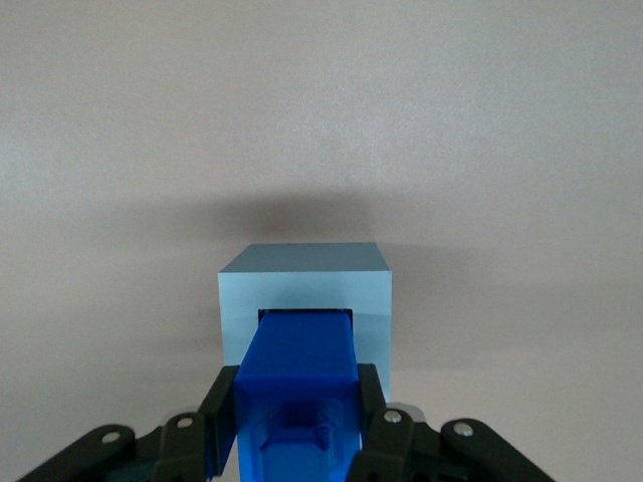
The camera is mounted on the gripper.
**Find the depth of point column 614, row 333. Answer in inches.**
11.2 in.

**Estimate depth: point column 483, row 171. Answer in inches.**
10.5 in.

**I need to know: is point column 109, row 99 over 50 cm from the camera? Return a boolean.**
False

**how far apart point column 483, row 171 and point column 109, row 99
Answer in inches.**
10.3 in.

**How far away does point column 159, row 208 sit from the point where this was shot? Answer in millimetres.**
274 mm.

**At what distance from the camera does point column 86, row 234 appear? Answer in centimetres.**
27.9 cm.

